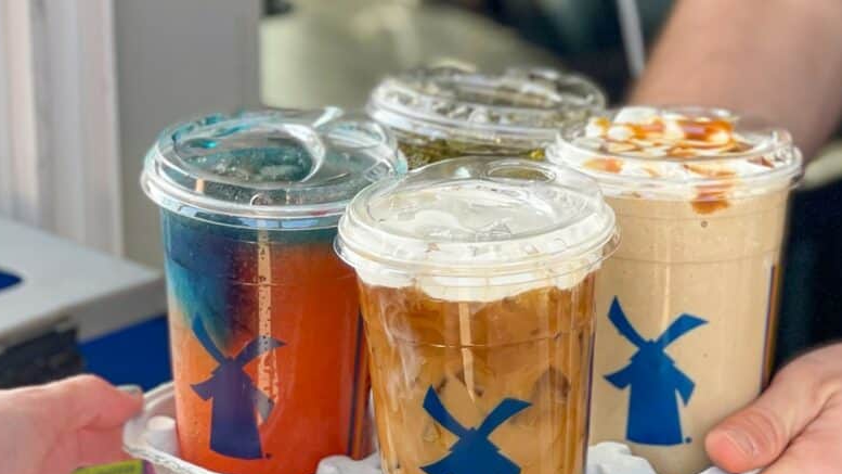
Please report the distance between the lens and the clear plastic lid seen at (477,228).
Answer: ~28.1 inches
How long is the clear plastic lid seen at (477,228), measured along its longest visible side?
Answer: ~3.9 inches
